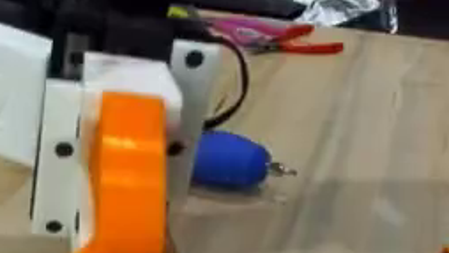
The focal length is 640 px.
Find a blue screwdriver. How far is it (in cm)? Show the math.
Position in the image: (234, 167)
Opposite edges: (244, 137), (244, 188)
Size in the image = 188 − 137 = 51 px
Actual size ≈ 4.2 cm
Depth = focal length × actual size / size in the image = 640 × 4.2 / 51 = 52.7 cm
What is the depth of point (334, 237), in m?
0.492
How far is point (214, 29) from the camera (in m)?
0.899
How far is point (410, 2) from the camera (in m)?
1.908
